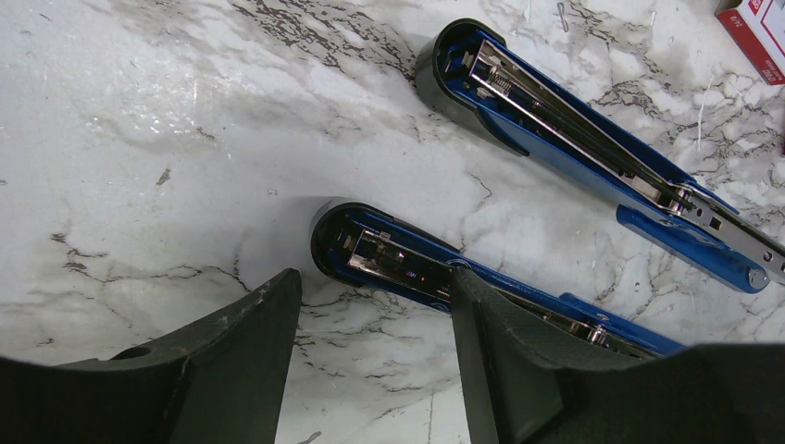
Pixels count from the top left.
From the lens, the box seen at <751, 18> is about 8 inches away.
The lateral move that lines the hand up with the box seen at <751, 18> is 7 inches right.
